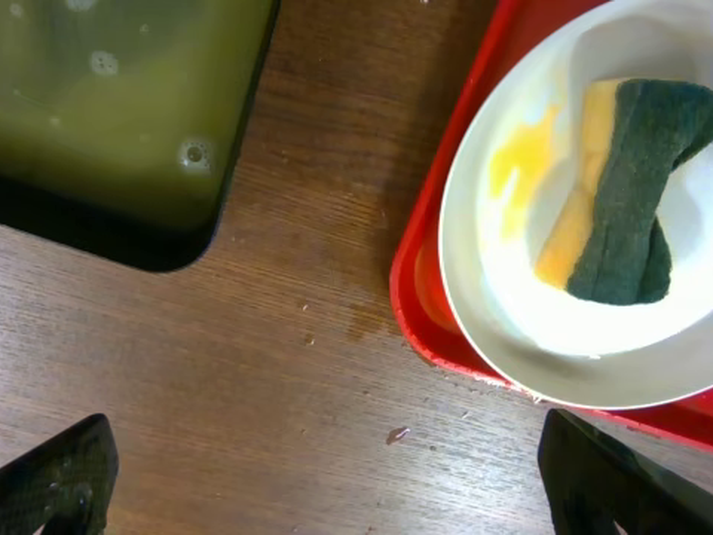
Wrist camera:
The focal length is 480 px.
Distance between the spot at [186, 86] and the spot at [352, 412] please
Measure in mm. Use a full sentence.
The actual distance between the spot at [186, 86] and the spot at [352, 412] is close to 183 mm.
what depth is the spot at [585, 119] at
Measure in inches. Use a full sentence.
The distance between the lens and the spot at [585, 119] is 8.6 in.
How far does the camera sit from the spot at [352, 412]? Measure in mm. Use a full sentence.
In camera coordinates, the spot at [352, 412] has a depth of 264 mm.
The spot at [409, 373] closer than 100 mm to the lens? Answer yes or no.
no
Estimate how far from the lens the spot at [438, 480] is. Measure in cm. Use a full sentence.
The camera sees the spot at [438, 480] at a depth of 28.2 cm.
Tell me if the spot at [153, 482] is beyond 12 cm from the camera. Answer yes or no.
yes
